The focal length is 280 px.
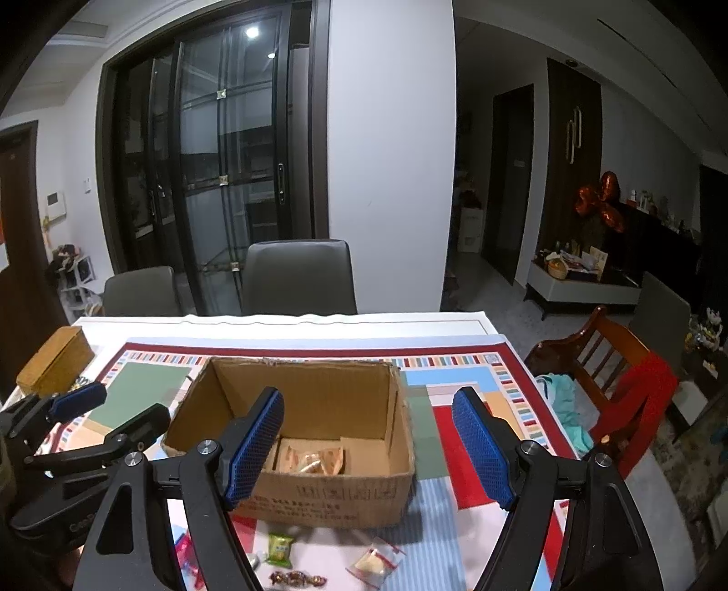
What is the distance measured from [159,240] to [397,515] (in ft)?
6.299

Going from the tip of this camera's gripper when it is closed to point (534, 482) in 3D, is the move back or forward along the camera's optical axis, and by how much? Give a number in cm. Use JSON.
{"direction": "back", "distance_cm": 7.0}

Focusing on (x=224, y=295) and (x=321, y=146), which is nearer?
(x=321, y=146)

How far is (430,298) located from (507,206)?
77.75 inches

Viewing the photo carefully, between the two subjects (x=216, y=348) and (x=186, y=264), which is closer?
(x=216, y=348)

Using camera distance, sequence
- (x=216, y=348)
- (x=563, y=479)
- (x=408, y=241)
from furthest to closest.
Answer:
(x=408, y=241) > (x=216, y=348) > (x=563, y=479)

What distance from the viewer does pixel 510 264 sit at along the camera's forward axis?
2.683 m

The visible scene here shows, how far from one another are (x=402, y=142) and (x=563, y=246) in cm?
185.3

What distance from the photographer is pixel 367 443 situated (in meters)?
0.369

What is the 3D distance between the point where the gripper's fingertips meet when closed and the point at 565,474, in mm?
93

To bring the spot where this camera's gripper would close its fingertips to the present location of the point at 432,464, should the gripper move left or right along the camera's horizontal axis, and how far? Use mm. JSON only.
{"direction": "right", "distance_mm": 88}

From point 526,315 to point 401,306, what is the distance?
1295mm

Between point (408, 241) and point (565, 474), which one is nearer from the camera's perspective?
point (565, 474)

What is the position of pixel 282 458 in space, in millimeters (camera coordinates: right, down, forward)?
(-120, 203, 341)

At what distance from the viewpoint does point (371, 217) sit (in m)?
1.280

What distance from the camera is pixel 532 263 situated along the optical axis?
2147 millimetres

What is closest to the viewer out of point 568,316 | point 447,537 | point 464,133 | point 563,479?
point 563,479

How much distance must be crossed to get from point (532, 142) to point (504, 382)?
8.436ft

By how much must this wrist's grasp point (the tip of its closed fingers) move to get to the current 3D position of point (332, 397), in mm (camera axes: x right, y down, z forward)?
(-45, 67, 205)

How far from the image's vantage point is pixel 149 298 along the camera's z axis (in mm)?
723

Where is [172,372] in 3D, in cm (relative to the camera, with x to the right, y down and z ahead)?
(-41.8, 12.7, 48.3)

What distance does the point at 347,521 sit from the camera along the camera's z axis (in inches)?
9.35

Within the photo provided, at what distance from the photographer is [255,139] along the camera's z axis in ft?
3.788

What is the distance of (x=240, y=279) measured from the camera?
154.4 cm

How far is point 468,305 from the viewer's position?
224.4cm

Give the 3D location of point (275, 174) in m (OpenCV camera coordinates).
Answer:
(-0.469, -0.698, 1.234)
